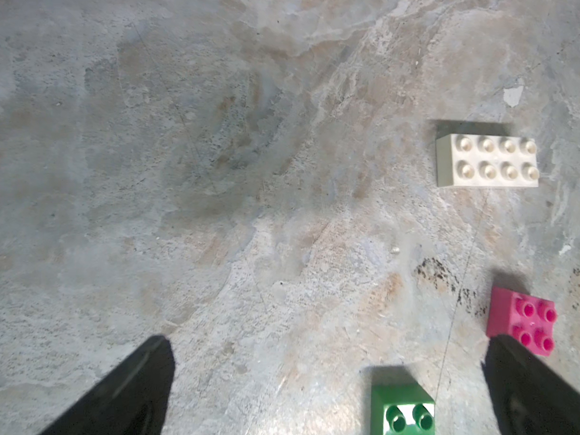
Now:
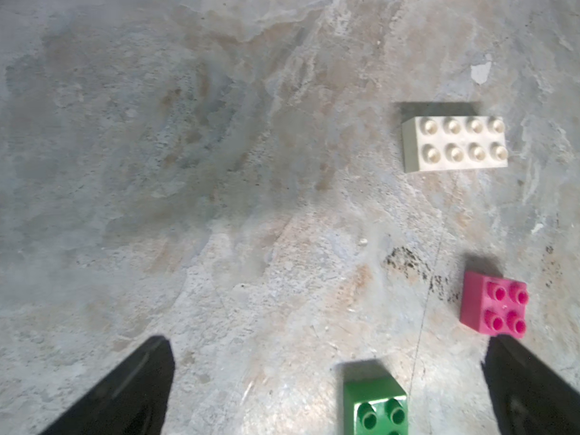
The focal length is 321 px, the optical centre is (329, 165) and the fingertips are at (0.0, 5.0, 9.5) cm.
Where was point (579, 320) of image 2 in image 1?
out of view
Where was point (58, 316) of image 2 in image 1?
[114, 298]
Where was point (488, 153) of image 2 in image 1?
[519, 173]
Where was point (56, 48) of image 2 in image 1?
[129, 54]
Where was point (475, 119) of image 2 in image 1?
[508, 139]
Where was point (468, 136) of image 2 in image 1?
[501, 155]
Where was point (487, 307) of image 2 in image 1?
[515, 323]
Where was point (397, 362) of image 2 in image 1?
[424, 371]
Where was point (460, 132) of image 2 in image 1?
[493, 151]
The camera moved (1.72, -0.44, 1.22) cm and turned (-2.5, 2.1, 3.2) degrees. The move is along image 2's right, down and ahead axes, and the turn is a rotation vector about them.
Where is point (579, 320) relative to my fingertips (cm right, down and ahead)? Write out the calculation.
Match in image 1: out of view, so can't triangulate
Estimated depth ≈ 23.5 cm
Right of the camera ≈ 18.4 cm
Down from the camera ≈ 10.6 cm
Offset = (right, down, depth) − fingertips = (18.4, 10.6, 23.5) − (0.0, 5.0, 9.5) = (18.4, 5.6, 14.0) cm
Between the fingers? no
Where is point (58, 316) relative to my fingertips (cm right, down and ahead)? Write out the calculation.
Match in image 1: (114, 298)
Lens distortion: small
With the camera's turn undone = (114, 298) rotated by (2.5, -2.1, -3.2) degrees = (108, 297)
Parallax in x = 108 − 58 = 50 px
Pixels from centre = 108 − 329 = -221 px
Depth = (focal length × move right − pixels from centre × move ahead) / parallax = (321 × 1.72 − (-221) × 1.22) / 50 = (552.12 − (-269.62)) / 50 = 821.74 / 50 = 16.4 cm
Right of the camera ≈ -13.9 cm
Down from the camera ≈ 7.2 cm
Offset = (right, down, depth) − fingertips = (-13.9, 7.2, 16.4) − (0.0, 5.0, 9.5) = (-13.9, 2.2, 6.9) cm
Between the fingers? no
